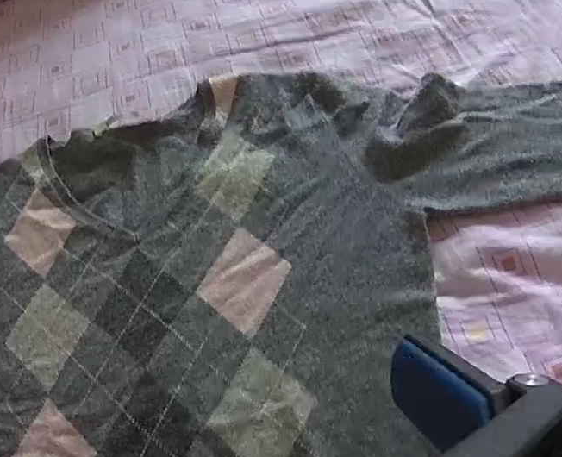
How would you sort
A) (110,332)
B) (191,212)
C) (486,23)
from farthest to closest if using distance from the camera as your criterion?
(486,23) → (191,212) → (110,332)

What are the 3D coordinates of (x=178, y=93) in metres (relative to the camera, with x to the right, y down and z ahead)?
(-0.093, -0.125, 0.582)

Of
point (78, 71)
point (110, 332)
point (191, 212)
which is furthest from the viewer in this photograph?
point (78, 71)

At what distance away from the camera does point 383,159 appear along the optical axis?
0.487m

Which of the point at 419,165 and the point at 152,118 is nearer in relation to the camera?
the point at 419,165

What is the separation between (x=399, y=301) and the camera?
1.387ft

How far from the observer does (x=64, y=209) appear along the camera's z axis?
51.5 centimetres

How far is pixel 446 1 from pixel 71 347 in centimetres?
46.3

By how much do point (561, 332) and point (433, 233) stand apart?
0.117m

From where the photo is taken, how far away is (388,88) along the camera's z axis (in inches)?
21.36

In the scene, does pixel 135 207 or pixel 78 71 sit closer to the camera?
pixel 135 207

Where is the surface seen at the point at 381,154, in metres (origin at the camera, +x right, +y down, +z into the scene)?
(0.078, -0.056, 0.489)

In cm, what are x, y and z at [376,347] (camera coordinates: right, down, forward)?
(6.2, 7.6, 40.8)

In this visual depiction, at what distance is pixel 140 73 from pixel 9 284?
0.248 m

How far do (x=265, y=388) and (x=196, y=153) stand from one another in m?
0.213

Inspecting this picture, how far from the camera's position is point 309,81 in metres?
0.544

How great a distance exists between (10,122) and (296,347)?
38.8cm

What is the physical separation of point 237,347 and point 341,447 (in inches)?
3.90

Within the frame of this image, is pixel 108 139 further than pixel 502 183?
Yes

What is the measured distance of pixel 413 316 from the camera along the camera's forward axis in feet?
1.357

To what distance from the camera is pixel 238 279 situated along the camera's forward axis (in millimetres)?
454

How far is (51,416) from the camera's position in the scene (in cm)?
41.2

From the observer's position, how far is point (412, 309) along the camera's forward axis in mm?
417
